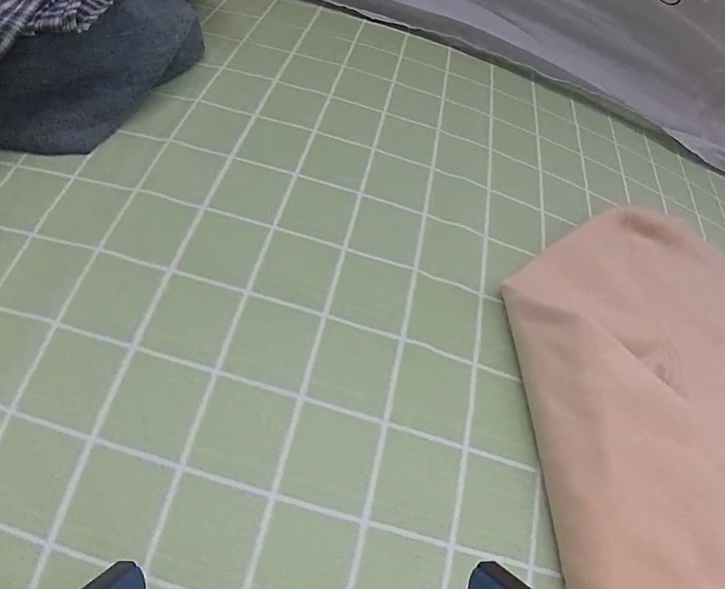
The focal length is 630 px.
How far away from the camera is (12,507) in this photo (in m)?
0.202

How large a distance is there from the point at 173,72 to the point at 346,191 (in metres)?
0.148

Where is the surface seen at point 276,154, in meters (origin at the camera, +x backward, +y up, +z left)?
(-0.364, 0.084, 0.049)

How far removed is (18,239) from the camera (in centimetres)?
28.1

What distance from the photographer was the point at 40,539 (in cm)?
19.8

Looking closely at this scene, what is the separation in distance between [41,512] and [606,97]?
0.539 m

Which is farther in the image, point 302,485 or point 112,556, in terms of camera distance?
point 302,485

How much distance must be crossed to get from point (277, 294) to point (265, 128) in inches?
5.21

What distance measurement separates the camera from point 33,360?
243 mm

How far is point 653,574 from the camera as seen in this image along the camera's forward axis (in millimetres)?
254

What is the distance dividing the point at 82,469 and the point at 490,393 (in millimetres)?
188

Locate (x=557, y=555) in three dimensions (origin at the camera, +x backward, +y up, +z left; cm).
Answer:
(-25.1, -11.2, -8.9)

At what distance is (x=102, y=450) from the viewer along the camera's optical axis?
0.227m

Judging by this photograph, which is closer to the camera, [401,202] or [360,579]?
[360,579]

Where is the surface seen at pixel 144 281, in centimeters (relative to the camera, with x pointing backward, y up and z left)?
(-28.3, 0.8, 10.2)

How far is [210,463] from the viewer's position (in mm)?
236

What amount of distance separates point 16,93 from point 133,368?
0.184 metres

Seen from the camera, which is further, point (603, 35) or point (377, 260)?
point (603, 35)

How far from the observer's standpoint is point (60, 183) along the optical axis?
1.021 ft

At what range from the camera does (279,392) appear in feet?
0.868

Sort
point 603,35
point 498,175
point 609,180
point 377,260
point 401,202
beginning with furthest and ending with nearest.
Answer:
point 603,35 > point 609,180 > point 498,175 > point 401,202 > point 377,260

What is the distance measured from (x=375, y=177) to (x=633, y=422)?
0.201 metres

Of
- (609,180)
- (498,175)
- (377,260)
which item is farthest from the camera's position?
(609,180)
